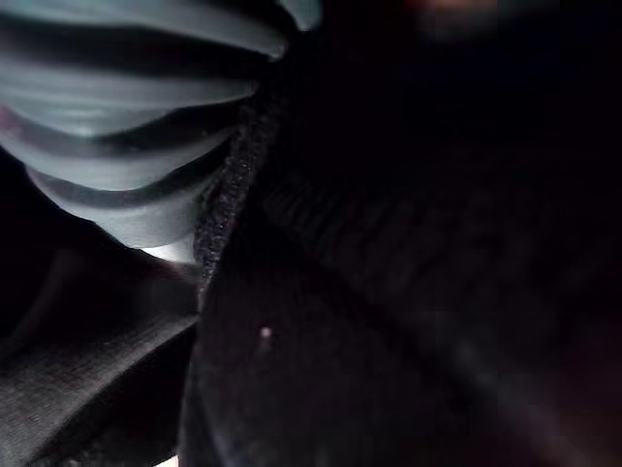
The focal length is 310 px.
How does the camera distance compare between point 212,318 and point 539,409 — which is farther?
point 212,318

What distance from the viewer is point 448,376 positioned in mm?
50

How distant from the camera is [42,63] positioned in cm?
4.4

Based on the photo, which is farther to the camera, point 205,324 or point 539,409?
point 205,324

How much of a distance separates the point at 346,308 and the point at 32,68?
62 millimetres

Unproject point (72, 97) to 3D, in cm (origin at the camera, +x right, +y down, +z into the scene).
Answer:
(-3.7, -2.5, 5.0)

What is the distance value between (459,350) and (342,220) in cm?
2.9

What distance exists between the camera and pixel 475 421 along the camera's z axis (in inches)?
1.78

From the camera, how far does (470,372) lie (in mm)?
48

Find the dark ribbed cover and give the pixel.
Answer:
(126,145)

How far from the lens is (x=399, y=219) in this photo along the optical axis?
40 millimetres

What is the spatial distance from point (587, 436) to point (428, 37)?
58 millimetres

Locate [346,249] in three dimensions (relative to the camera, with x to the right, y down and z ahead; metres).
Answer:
(0.007, 0.000, 0.045)

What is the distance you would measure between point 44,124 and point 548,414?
0.101m

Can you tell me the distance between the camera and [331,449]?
5.8 centimetres

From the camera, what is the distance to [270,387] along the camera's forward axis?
7.3cm

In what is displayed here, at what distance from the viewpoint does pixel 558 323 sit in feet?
0.088

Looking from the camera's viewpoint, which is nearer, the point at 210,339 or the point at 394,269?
the point at 394,269
